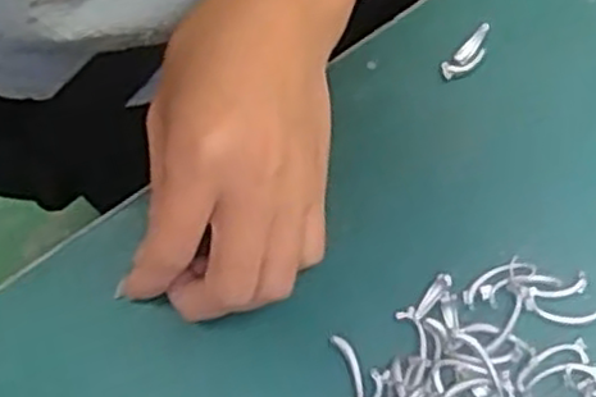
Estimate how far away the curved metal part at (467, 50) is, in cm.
35.2
